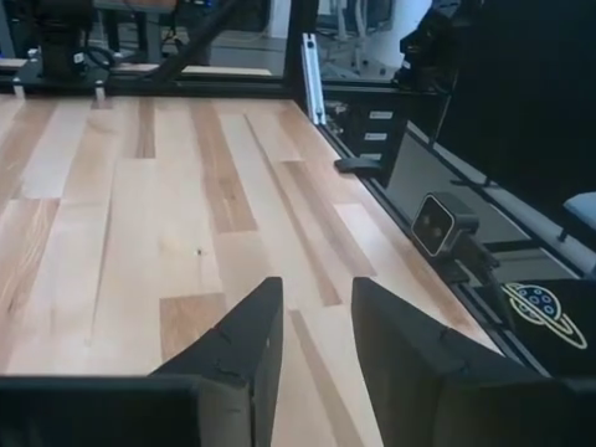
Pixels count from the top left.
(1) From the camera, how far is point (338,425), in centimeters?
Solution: 22.9 cm
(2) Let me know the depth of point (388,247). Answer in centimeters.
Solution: 37.5 cm
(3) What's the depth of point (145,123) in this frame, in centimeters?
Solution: 53.8 cm
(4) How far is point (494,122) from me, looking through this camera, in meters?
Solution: 2.322 m
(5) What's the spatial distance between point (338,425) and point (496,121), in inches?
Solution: 96.6 in
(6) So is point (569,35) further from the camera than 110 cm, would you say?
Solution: Yes
